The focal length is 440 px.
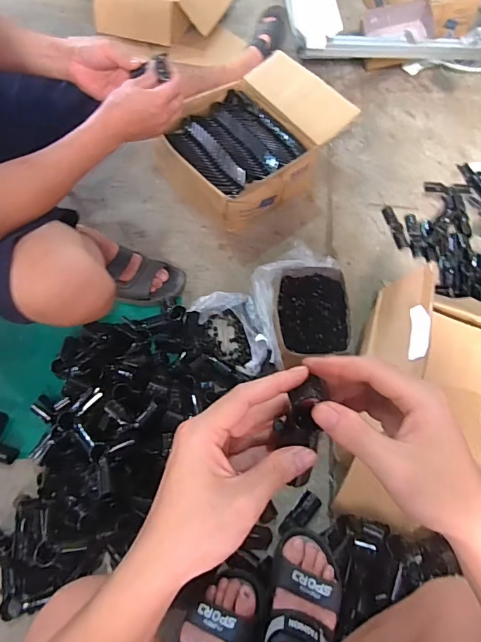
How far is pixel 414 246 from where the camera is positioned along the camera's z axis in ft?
3.486

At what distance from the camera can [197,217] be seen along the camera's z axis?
107.7cm

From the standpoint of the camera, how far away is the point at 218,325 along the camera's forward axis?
94.8 cm

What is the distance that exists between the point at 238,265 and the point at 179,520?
784 mm

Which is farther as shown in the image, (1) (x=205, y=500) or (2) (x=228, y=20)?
(2) (x=228, y=20)

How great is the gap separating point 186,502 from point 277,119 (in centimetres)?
99.5

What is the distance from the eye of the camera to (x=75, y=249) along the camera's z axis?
1.800ft

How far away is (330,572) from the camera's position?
0.715 meters

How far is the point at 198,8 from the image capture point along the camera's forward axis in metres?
1.291

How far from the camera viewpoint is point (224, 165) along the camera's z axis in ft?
3.358

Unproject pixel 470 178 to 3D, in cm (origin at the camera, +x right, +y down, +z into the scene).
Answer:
(63.2, -39.7, 117.5)

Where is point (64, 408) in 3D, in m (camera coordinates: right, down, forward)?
(-0.291, 0.140, 0.746)

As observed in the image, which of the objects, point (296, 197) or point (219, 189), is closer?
point (219, 189)

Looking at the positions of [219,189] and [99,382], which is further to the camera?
[219,189]

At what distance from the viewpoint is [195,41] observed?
52.60 inches

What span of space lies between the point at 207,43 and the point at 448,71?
79.3 centimetres

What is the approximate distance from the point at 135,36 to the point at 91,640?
155.1cm

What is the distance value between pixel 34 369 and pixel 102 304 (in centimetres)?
39.4

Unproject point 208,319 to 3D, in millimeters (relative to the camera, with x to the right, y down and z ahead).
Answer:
(-68, -8, 944)

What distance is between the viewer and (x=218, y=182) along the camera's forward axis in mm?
980

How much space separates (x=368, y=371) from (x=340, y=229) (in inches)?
33.23

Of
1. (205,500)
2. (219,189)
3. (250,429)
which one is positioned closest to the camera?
(205,500)

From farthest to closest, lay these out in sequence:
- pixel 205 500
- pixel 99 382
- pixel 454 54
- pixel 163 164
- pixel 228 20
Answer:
pixel 228 20 > pixel 454 54 > pixel 163 164 > pixel 99 382 > pixel 205 500
